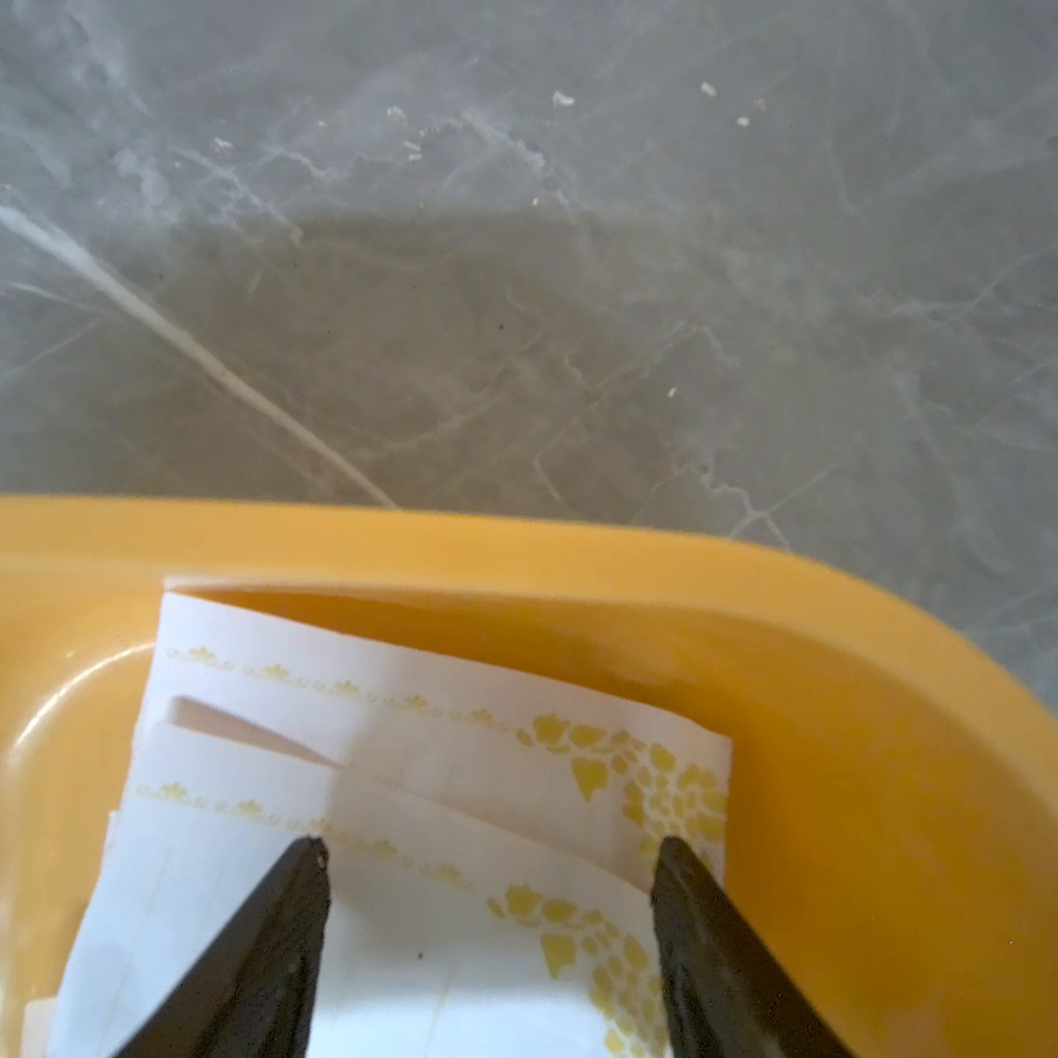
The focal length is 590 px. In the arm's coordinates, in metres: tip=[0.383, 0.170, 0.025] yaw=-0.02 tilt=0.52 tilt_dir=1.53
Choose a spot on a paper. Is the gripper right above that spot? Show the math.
Paper: pixel (584, 769)
Going straight down, the gripper lands at: (481, 872)
Error right in the picture ≈ 0.016 m
Error up in the picture ≈ 0.017 m
Picture right, in the arm's axes = (cos(yaw), sin(yaw)) = (cos(-0.02), sin(-0.02)) = (1.000, -0.020)
Picture up, in the arm's axes = (-sin(yaw), cos(yaw)) = (0.020, 1.000)
Move = error right * picture right + error up * picture up = 0.016 * (1.000, -0.020) + 0.017 * (0.020, 1.000) = (0.016, 0.017) m
New position = tip + move = (0.383, 0.170) + (0.016, 0.017) = (0.399, 0.187) m
Length of the move = sqrt(0.016^2 + 0.017^2) = 0.023 m
Lined up (within 0.02 m)? 0.023 >= 0.02, so no
